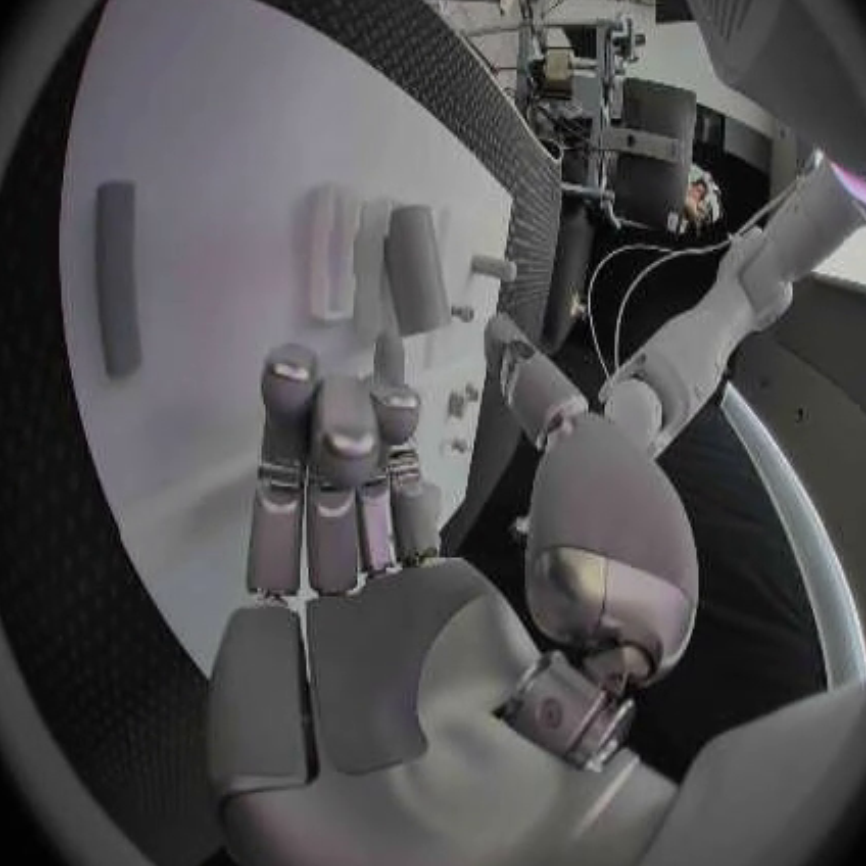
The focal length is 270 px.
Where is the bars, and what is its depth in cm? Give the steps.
Location: (417, 262)
Edge pixels: (386, 274), (441, 264)
Size in the image = √((441 − 386)² + (274 − 264)²) = 56 px
Physical size ≈ 3.2 cm
Depth = focal length × physical size ÷ size in the image = 270 × 3.2 ÷ 56 = 15.4 cm
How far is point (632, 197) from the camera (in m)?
0.845
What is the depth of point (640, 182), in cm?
80.2
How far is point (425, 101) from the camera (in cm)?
15.1
